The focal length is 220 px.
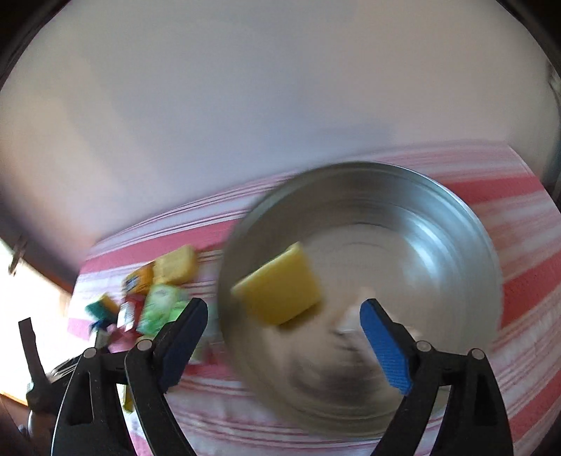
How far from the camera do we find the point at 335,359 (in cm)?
17.7

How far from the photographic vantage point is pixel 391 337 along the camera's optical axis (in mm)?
72

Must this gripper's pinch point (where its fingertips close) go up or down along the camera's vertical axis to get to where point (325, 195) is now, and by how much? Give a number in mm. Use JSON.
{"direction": "up", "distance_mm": 95}

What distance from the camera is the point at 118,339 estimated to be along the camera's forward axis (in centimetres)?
25.0

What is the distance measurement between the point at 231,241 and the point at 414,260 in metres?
0.204

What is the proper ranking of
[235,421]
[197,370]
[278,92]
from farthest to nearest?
1. [278,92]
2. [197,370]
3. [235,421]

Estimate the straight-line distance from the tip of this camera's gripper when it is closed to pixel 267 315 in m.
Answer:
0.071

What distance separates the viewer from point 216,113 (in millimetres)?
292

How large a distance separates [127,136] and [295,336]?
0.421 meters

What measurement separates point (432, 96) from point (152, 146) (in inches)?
20.65

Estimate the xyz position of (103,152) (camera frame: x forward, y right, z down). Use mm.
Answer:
(299, -347, -183)

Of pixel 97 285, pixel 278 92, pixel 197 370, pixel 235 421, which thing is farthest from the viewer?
pixel 97 285

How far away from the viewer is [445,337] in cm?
14.7

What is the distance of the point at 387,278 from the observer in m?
0.203

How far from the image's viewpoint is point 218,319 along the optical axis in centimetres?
18.4

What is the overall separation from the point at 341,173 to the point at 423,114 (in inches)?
9.93

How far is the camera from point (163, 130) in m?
0.300

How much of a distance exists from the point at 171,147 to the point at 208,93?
0.125 meters

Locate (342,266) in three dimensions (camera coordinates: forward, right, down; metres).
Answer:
(0.229, 0.071, 0.025)

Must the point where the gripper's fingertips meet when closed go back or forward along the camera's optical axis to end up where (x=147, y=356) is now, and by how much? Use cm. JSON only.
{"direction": "back", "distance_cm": 7.0}

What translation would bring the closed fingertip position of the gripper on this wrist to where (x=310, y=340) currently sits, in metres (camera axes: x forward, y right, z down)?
(0.066, 0.032, 0.058)

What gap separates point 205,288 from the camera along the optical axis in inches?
10.54

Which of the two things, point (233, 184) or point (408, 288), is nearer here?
point (408, 288)

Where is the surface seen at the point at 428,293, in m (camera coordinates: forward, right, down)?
(0.178, 0.156, 0.052)

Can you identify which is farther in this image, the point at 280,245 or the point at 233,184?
the point at 233,184

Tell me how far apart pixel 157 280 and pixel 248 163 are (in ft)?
0.842

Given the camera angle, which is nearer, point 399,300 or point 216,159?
point 399,300
